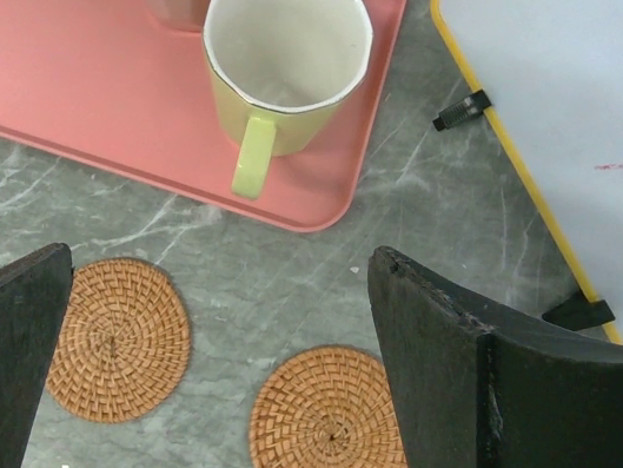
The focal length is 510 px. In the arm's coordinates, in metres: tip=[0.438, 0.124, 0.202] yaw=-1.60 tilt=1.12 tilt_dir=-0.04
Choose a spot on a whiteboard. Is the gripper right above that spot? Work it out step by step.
Whiteboard: pixel (581, 18)
Where the gripper would land: (224, 293)
Offset right in the image ≈ 0.203 m
Offset up in the image ≈ 0.150 m
Image right, in the arm's axes = (cos(yaw), sin(yaw)) = (cos(-1.60), sin(-1.60)) = (-0.029, -1.000)
Image up, in the arm's axes = (-sin(yaw), cos(yaw)) = (1.000, -0.029)
Move = offset right × image right + offset up × image up = 0.203 × (-0.029, -1.000) + 0.150 × (1.000, -0.029) = (0.144, -0.207) m
Goal = tip + move = (0.438, 0.124) + (0.144, -0.207) = (0.582, -0.083) m
Length of the move = √(0.144² + (-0.207)²) = 0.252 m
Lined up (within 0.02 m)? 0.252 ≥ 0.02, so no
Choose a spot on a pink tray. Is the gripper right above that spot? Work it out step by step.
Pink tray: pixel (54, 68)
Where the gripper would land: (224, 293)
Offset right in the image ≈ -0.122 m
Offset up in the image ≈ 0.154 m
Image right, in the arm's axes = (cos(yaw), sin(yaw)) = (cos(-1.60), sin(-1.60)) = (-0.029, -1.000)
Image up, in the arm's axes = (-sin(yaw), cos(yaw)) = (1.000, -0.029)
Move = offset right × image right + offset up × image up = -0.122 × (-0.029, -1.000) + 0.154 × (1.000, -0.029) = (0.158, 0.118) m
Goal = tip + move = (0.438, 0.124) + (0.158, 0.118) = (0.596, 0.242) m
Length of the move = √(0.158² + 0.118²) = 0.197 m
Lined up (within 0.02 m)? 0.197 ≥ 0.02, so no
